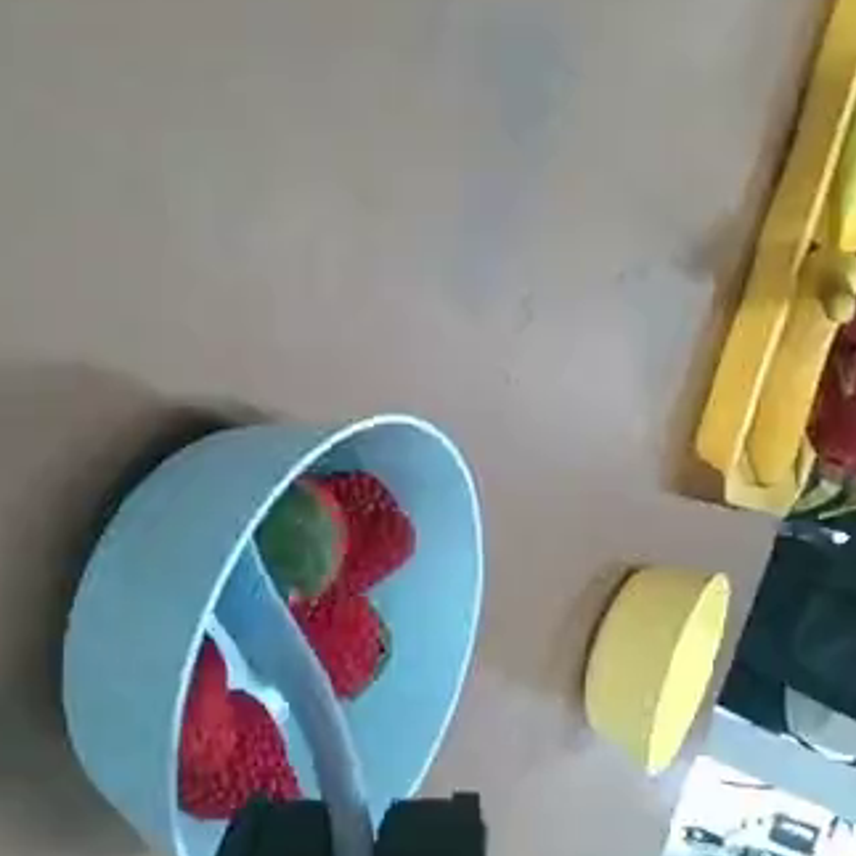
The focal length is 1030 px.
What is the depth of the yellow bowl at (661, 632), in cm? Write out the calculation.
Actual span: about 10.2 cm
Edge pixels: (622, 748), (682, 569)
Span in pixels = sqrt((682 - 622)^2 + (748 - 569)^2) = 189 px
Distance = focal length * actual span / span in pixels = 1030 * 10.2 / 189 = 55.6 cm
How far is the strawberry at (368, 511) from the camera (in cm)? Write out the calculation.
Actual span: about 2.9 cm
Edge pixels: (363, 472), (378, 585)
Span in pixels = sqrt((378 - 363)^2 + (585 - 472)^2) = 114 px
Distance = focal length * actual span / span in pixels = 1030 * 2.9 / 114 = 26.2 cm
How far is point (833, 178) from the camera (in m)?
0.576
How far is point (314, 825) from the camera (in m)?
0.136
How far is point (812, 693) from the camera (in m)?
1.578
